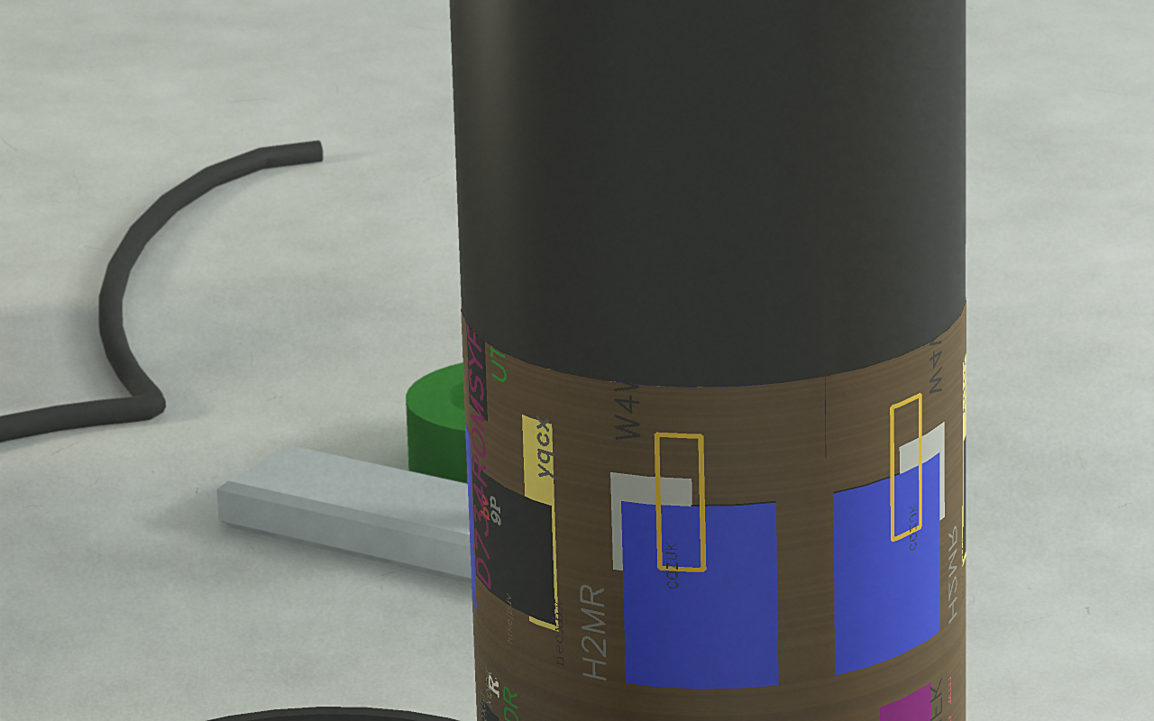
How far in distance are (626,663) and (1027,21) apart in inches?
29.30

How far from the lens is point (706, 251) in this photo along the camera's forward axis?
0.773 metres

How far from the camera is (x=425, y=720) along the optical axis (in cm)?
78.1

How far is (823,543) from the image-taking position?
0.794 metres

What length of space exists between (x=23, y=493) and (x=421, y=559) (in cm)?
11.5

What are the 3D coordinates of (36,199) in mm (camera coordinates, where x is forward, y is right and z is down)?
(1374, -158, -47)

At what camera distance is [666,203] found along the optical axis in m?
0.770

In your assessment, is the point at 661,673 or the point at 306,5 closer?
the point at 661,673

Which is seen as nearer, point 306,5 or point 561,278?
point 561,278

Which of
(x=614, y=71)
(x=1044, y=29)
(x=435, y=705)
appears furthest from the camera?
(x=1044, y=29)

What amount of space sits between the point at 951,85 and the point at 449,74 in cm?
69.7

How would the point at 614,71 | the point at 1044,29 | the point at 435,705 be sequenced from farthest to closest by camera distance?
the point at 1044,29 > the point at 435,705 > the point at 614,71

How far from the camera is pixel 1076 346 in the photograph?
123.5 centimetres

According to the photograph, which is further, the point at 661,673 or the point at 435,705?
the point at 435,705

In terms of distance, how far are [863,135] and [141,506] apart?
1.355ft

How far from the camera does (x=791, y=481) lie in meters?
0.788

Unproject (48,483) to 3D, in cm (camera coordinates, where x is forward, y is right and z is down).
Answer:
(116.5, -13.1, 3.0)

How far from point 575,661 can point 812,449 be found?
2.26 inches

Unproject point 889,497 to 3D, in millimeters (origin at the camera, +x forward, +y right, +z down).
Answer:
(799, 53, 23)

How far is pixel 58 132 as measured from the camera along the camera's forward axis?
1.434m

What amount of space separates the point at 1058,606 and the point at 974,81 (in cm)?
40.6

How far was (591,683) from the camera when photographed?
0.807 m

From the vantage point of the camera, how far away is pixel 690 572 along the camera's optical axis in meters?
0.793
